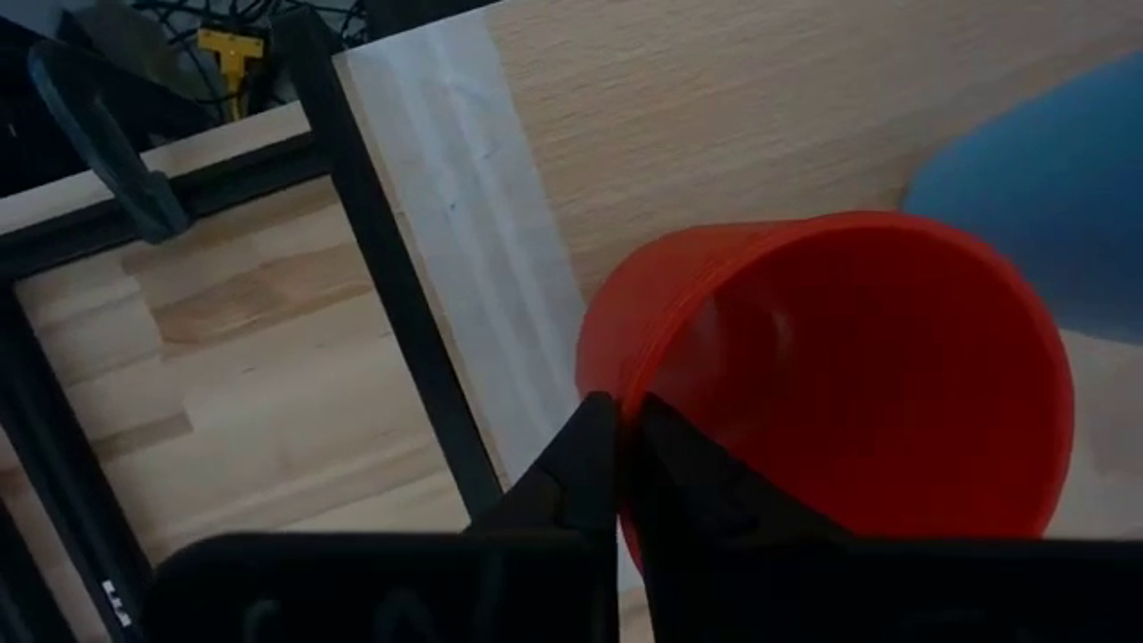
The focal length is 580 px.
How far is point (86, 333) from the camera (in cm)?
31.3
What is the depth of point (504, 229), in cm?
17.9
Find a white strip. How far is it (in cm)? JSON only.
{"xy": [425, 79], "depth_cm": 17.0}
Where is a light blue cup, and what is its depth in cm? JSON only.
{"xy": [1033, 184], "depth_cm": 13.4}
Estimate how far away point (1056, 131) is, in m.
0.13
